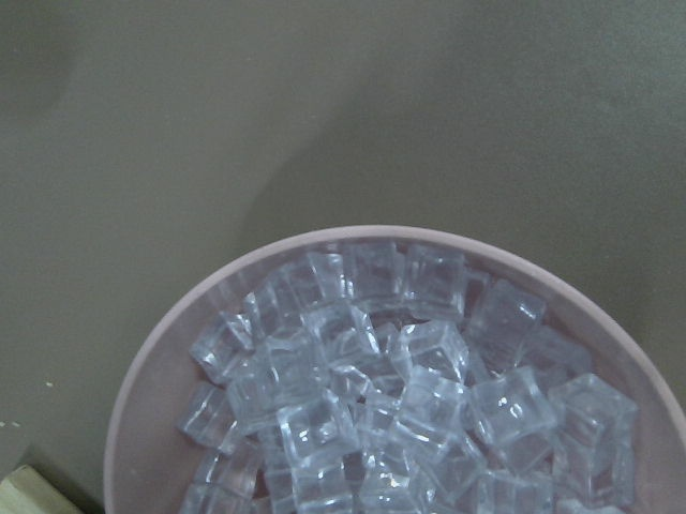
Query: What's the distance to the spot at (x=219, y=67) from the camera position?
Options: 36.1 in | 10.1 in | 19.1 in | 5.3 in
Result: 10.1 in
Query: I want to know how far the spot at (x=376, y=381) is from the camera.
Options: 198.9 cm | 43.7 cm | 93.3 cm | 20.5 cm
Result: 20.5 cm
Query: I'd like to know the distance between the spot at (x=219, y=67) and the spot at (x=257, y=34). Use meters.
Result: 0.026 m
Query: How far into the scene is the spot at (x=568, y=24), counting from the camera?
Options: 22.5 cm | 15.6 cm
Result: 22.5 cm
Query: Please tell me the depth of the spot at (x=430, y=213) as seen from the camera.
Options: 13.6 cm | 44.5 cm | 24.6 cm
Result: 24.6 cm
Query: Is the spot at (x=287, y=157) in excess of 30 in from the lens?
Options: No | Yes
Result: No
